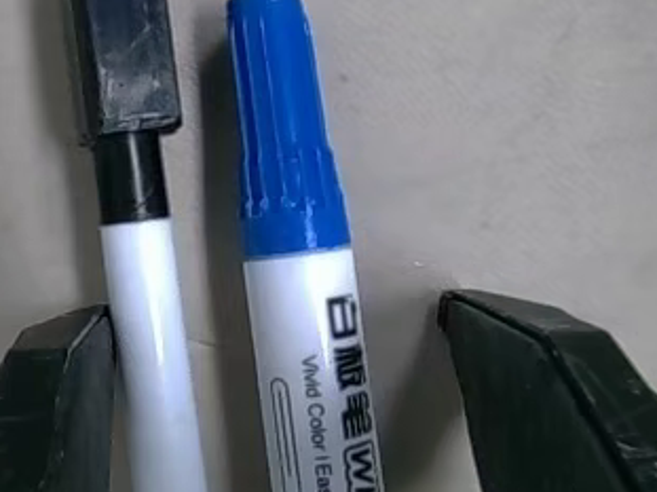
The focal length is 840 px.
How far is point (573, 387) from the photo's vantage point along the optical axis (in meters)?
0.078

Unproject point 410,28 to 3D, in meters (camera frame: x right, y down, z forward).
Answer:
(0.011, -0.029, 0.115)

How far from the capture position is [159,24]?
0.098 m

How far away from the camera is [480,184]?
11.8 centimetres

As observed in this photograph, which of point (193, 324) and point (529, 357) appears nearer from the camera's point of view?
point (529, 357)

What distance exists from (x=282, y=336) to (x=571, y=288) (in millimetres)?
44

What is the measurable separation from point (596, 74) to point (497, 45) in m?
0.014

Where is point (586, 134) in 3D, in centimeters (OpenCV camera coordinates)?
(3.4, -1.5, 11.9)

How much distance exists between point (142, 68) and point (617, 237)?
0.068 metres

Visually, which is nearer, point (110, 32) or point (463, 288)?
point (110, 32)

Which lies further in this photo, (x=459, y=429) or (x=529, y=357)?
(x=459, y=429)

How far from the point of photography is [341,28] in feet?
0.373

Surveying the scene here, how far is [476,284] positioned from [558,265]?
12mm

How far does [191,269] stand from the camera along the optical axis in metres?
0.111

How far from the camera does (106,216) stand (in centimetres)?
9.9

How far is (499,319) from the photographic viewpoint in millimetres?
97

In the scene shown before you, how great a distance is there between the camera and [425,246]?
0.117 metres

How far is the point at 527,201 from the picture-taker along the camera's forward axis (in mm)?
119

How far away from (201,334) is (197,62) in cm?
3.6

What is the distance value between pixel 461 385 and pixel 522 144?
0.034m

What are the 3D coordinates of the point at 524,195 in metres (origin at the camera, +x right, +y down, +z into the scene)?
(0.026, -0.007, 0.119)
